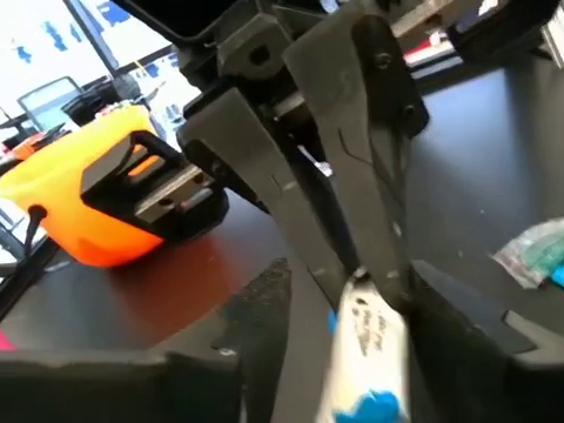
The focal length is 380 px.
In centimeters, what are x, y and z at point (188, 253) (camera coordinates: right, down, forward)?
(-10.0, 4.5, 41.6)

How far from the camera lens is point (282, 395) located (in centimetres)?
23.3

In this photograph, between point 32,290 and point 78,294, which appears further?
point 32,290

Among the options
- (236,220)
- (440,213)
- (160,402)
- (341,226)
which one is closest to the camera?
(160,402)

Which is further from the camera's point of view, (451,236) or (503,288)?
(451,236)

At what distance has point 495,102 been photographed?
1.340 ft

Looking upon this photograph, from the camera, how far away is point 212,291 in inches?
13.55

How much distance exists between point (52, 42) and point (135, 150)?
3557mm

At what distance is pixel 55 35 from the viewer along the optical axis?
2983 mm

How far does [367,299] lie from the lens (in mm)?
91

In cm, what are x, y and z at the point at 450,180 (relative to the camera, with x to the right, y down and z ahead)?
(15.1, -2.8, 33.2)

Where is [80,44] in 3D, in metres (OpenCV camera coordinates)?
(-1.573, -1.310, 3.044)

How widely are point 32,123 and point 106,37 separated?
36.76 inches

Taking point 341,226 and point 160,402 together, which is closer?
point 160,402

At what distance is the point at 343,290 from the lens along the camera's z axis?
0.315 feet

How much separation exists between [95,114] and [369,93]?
216.1cm

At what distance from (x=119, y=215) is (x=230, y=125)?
7.0cm

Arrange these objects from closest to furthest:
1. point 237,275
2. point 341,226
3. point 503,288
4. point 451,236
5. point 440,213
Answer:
point 341,226 → point 503,288 → point 451,236 → point 440,213 → point 237,275

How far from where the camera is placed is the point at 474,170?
330mm

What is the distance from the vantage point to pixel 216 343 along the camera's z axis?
0.202 ft

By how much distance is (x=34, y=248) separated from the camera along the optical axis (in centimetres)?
56.8

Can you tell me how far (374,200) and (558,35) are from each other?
0.469 meters

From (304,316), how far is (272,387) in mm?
197
